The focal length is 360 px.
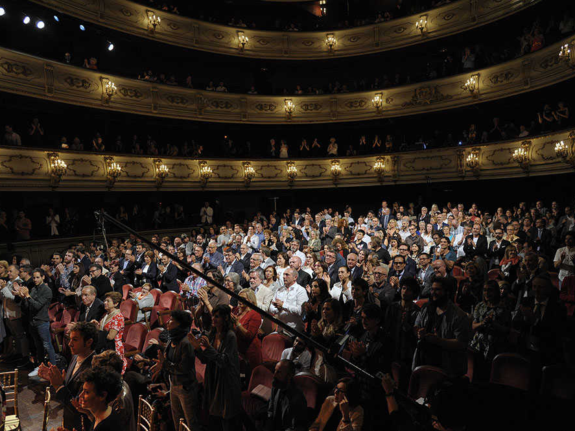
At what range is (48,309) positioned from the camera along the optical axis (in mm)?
5337

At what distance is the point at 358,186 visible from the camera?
16.0 m

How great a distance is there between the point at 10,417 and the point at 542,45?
15.7 meters

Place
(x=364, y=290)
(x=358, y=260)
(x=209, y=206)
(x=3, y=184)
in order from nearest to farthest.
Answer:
(x=364, y=290) → (x=358, y=260) → (x=3, y=184) → (x=209, y=206)

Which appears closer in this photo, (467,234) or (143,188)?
(467,234)

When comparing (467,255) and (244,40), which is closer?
(467,255)

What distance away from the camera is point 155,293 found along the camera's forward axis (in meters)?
6.56

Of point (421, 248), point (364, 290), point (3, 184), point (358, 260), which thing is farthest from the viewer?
point (3, 184)

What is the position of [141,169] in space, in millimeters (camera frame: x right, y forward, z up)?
(-5566, 13583, 1752)

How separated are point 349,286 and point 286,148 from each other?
41.1ft

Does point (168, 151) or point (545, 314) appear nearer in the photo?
point (545, 314)

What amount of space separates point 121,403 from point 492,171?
1385 cm

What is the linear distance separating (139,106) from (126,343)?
37.0 feet

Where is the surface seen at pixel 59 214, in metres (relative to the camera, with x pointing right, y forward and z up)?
(-8.20, 12.77, 0.02)

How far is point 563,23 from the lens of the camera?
11.0 metres

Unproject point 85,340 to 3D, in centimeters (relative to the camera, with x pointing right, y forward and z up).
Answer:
(-160, 281, -99)

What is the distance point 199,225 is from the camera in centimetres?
1513

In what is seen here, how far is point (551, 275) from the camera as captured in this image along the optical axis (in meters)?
5.65

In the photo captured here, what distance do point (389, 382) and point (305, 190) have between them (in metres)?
15.5

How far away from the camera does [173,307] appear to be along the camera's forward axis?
5.87 m

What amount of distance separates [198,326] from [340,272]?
2.06m

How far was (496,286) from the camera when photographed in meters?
3.71

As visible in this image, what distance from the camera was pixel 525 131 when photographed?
1220 centimetres
